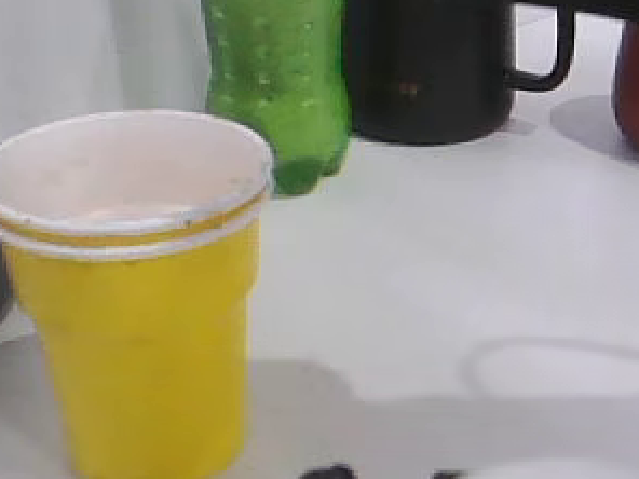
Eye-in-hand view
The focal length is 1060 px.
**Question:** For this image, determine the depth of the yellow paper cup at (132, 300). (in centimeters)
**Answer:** Approximately 24.1 cm.

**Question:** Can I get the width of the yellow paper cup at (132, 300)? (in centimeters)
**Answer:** It's about 5.6 cm across.

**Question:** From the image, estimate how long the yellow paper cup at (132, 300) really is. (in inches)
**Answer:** It's about 4.0 in long.

